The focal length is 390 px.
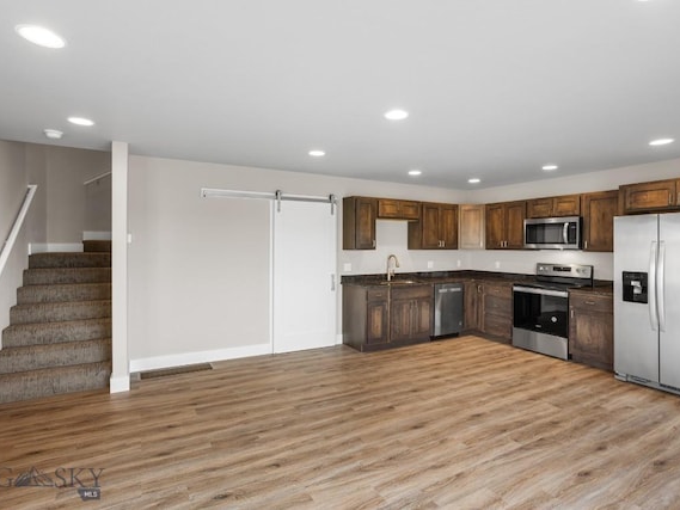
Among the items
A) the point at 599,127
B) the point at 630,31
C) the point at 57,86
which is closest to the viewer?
the point at 630,31

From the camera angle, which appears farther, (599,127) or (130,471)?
(599,127)

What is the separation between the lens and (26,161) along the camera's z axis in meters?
4.98

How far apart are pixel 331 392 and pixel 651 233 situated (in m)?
3.67

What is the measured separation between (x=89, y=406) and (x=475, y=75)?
13.5 feet

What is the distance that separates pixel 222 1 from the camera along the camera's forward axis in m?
1.61

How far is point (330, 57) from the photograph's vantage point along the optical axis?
6.86 ft

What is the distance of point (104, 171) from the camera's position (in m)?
6.26

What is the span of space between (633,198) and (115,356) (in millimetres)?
5808

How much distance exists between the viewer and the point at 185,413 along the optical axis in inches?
133

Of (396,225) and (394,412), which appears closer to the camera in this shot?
(394,412)

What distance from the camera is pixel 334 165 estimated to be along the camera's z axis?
4860mm

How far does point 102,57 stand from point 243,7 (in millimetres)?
987

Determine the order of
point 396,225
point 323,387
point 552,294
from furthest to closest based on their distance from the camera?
1. point 396,225
2. point 552,294
3. point 323,387

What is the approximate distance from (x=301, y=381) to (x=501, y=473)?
2.24 m

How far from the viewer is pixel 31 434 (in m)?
3.00

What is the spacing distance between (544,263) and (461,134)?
3294 millimetres

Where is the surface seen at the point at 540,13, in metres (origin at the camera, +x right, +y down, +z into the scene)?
(0.87, -1.05, 1.67)

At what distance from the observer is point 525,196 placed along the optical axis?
6104 millimetres

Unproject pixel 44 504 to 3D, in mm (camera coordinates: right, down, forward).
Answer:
(-1671, 1414, 2189)

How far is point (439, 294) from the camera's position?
19.5 ft

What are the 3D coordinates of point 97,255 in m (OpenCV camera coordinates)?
(-3.29, 0.00, 5.23)

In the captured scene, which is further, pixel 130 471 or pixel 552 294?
pixel 552 294
